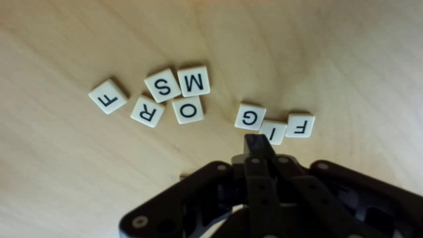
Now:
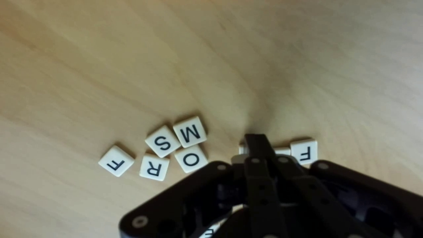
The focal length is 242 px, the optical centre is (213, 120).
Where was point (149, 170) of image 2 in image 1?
[142, 113]
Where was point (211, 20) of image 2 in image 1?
out of view
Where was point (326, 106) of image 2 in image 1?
[333, 83]
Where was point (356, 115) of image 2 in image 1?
[357, 98]
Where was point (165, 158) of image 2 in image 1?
[161, 103]
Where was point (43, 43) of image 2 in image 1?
out of view
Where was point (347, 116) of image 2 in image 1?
[349, 97]
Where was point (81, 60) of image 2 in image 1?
out of view
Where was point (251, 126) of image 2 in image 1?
[256, 88]
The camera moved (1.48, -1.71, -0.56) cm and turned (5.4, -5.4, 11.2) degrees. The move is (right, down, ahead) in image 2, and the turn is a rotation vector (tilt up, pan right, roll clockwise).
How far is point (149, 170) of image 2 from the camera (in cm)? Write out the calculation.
Match in image 1: (142, 113)
Lens distortion: small
Corrected for the turn = (142, 113) rotated by (-5.4, 5.4, -11.2) degrees = (168, 147)
Shift in y = 147 − 170 = -23 px
Pixels from centre = 147 − 120 = 27 px
Depth = (focal length × move down − pixels from centre × move ahead) / shift = (242 × (-1.71) − 27 × (-0.56)) / (-23) = (-413.82 − (-15.12)) / (-23) = -398.7 / (-23) = 17.3 cm
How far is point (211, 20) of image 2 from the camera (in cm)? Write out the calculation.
Match in image 1: out of view, so can't triangulate
Depth by eye ≈ 13.9 cm
